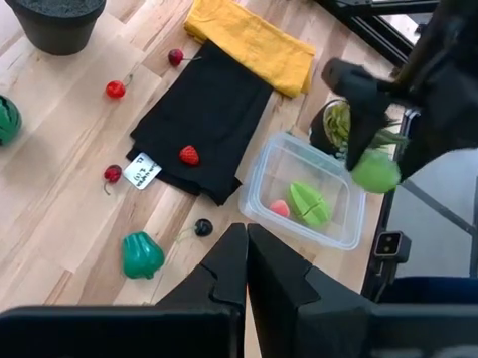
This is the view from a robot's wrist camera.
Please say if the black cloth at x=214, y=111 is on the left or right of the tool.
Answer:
left
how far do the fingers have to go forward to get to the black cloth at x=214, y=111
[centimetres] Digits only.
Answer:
41.9
